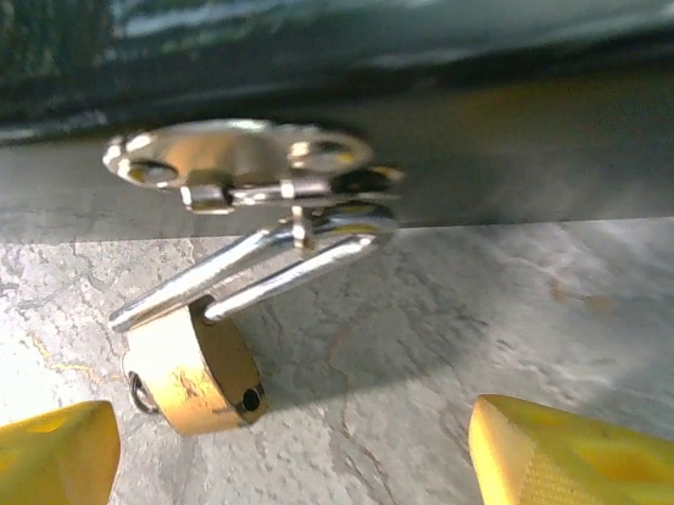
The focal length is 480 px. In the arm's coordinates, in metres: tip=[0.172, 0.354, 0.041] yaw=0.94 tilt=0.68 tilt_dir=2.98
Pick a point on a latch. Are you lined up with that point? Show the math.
Latch: pixel (233, 162)
Where the gripper would land if lowered straight down: (325, 403)
Gap right in the picture ≈ 0.014 m, ignoring height (the point only appears left of the landing spot because of the viewpoint)
Gap up in the picture ≈ 0.035 m
Picture right, in the arm's axes = (cos(yaw), sin(yaw)) = (cos(0.94), sin(0.94)) = (0.590, 0.808)
Picture up, in the arm's axes = (-sin(yaw), cos(yaw)) = (-0.808, 0.590)
Move = gap right × picture right + gap up × picture up = 0.014 × (0.590, 0.808) + 0.035 × (-0.808, 0.590) = (-0.020, 0.032) m
Goal = tip + move = (0.172, 0.354) + (-0.020, 0.032) = (0.152, 0.386) m
Length of the move = √((-0.020)² + 0.032²) = 0.038 m
Lined up (within 0.02 m)? 0.038 ≥ 0.02, so no
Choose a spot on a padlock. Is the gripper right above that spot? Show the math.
Padlock: pixel (194, 376)
Where the gripper would land if lowered straight down: (325, 403)
Gap right in the picture ≈ -0.023 m
Gap up in the picture ≈ 0.009 m
Picture right, in the arm's axes = (cos(yaw), sin(yaw)) = (cos(0.94), sin(0.94)) = (0.590, 0.808)
Picture up, in the arm's axes = (-sin(yaw), cos(yaw)) = (-0.808, 0.590)
Move = gap right × picture right + gap up × picture up = -0.023 × (0.590, 0.808) + 0.009 × (-0.808, 0.590) = (-0.021, -0.013) m
Goal = tip + move = (0.172, 0.354) + (-0.021, -0.013) = (0.151, 0.341) m
Length of the move = √((-0.021)² + (-0.013)²) = 0.025 m
Lined up (within 0.02 m)? 0.025 ≥ 0.02, so no
